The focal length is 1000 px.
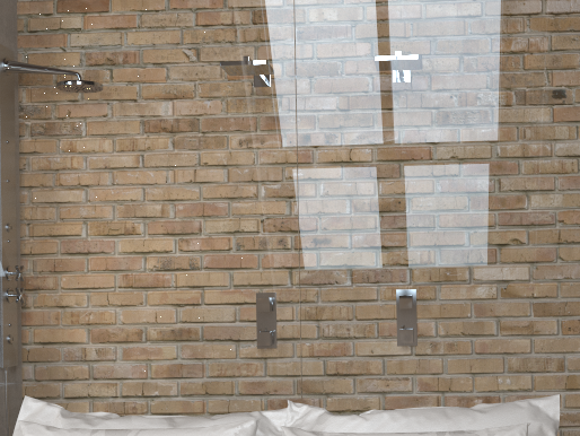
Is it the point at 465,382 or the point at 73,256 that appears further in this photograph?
the point at 73,256

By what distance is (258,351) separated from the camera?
11.2 feet

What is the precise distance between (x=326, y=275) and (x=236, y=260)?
0.31 metres

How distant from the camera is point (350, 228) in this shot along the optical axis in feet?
11.1

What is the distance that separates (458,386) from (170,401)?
3.21ft

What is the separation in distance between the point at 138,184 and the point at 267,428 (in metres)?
0.96

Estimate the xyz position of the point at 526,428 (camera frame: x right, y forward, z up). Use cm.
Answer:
(69, 284, -61)

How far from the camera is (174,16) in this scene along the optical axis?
3529mm

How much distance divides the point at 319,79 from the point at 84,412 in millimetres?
1395

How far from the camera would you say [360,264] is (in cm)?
337

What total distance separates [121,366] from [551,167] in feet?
5.27

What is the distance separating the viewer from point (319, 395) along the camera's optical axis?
336 centimetres

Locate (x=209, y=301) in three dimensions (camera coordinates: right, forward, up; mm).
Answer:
(-273, 3439, -284)

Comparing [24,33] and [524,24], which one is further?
[24,33]

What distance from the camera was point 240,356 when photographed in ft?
11.2

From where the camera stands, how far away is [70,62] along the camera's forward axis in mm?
3569

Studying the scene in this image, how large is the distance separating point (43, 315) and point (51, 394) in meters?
0.27

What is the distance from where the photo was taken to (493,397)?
327cm

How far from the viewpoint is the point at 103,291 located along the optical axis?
3.49 meters

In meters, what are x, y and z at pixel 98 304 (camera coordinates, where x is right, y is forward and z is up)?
(-0.65, 3.49, -0.30)

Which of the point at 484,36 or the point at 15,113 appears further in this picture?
the point at 15,113
